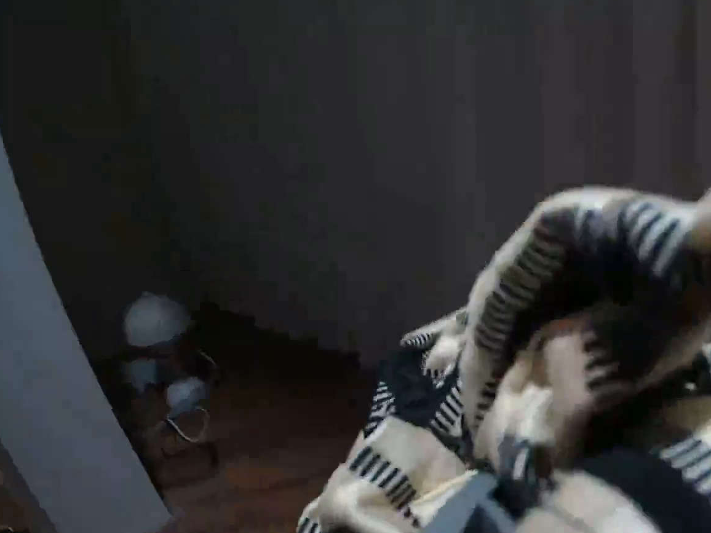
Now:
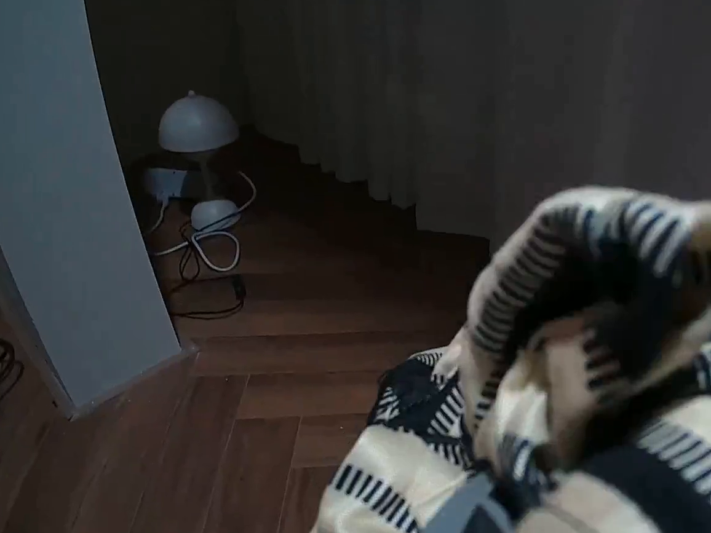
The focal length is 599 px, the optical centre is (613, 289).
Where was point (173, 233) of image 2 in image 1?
[152, 415]
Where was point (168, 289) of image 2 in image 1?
[152, 465]
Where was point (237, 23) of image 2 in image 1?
[180, 219]
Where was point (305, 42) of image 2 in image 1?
[239, 227]
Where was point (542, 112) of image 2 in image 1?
[436, 253]
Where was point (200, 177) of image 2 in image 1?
[169, 363]
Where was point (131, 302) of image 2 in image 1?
[121, 480]
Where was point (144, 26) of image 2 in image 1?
[99, 237]
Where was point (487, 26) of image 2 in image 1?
[378, 192]
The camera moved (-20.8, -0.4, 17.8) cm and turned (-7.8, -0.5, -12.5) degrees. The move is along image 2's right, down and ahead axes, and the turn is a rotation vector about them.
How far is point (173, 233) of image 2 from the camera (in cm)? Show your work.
Same point in image 1: (152, 415)
Lens distortion: too large to triangulate
Depth by eye: about 130.5 cm
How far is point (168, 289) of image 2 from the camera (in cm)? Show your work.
Same point in image 1: (152, 465)
Lens distortion: too large to triangulate
Depth by eye: about 114.3 cm
